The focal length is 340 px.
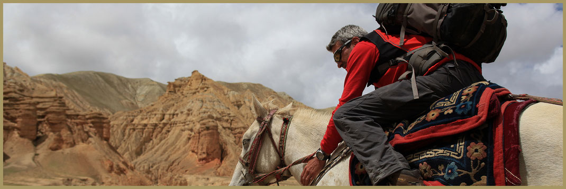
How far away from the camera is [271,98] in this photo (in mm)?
4508

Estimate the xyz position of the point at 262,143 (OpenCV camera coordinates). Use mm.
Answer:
(-239, 571, 3967)

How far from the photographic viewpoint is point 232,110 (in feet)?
141

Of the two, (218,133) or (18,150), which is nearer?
(18,150)

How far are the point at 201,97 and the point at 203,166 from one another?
13.5 meters

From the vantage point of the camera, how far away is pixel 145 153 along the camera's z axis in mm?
38156

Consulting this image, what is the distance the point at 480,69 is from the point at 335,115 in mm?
1298

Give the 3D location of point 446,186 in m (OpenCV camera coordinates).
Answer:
(1.06, 0.60, 2.20)

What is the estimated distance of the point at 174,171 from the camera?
3017 centimetres

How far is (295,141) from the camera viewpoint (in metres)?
3.75

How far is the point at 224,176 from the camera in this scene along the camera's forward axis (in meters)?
27.9

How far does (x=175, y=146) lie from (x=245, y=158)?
1301 inches

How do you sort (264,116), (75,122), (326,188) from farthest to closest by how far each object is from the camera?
(75,122)
(264,116)
(326,188)

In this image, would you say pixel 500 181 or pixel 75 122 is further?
pixel 75 122

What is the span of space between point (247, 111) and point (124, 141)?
54.3 ft

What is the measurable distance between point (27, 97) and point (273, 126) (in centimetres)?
2092

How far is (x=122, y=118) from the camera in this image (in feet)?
165

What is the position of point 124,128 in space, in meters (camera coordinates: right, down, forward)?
(-22.10, 4.71, 46.97)

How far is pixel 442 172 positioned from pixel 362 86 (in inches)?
37.7

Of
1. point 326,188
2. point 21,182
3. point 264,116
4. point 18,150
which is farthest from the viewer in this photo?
point 18,150

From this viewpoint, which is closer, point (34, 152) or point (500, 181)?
point (500, 181)

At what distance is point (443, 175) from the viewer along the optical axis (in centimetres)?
223

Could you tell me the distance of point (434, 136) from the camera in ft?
7.46
